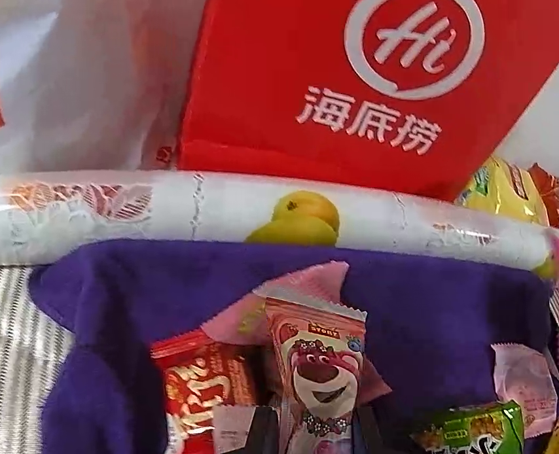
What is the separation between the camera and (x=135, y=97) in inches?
8.95

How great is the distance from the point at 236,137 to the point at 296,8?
0.298ft

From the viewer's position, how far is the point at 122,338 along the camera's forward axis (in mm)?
170

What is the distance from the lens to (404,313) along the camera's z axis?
0.26 meters

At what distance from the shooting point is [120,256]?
18.8 centimetres

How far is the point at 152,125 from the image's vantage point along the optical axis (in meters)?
0.26

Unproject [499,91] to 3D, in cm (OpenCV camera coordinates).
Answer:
(14.4, -10.0, 23.5)

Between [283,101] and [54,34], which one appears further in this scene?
[283,101]

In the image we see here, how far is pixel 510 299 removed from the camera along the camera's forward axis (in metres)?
0.27

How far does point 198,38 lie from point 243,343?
0.17 meters

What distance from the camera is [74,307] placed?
178mm

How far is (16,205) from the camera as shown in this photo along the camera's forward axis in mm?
173

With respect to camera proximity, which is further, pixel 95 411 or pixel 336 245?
pixel 336 245

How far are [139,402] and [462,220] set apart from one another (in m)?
0.23

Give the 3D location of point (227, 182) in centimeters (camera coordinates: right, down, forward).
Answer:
(-2.8, -2.4, 21.3)

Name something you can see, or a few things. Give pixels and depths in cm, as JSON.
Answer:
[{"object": "green packet", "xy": [476, 444], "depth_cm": 16.2}, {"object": "pale pink wrapper", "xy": [522, 379], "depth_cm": 22.6}, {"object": "fruit-print roll", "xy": [187, 216], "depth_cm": 20.2}, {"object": "purple cloth", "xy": [423, 313], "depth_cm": 25.8}, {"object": "red paper bag", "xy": [384, 26], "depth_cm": 20.0}, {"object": "red snack packet", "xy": [198, 393], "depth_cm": 16.0}]

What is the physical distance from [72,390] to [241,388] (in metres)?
0.07

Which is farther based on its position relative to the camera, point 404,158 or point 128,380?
point 404,158
